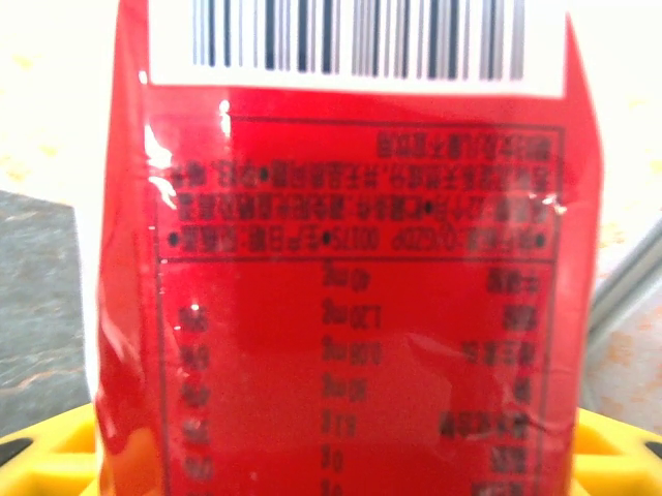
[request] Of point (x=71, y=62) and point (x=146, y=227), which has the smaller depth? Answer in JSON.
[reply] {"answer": "point (x=146, y=227)"}
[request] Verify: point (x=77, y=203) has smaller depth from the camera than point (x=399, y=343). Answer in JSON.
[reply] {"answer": false}
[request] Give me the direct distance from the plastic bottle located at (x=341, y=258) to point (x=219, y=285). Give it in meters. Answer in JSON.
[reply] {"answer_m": 0.017}
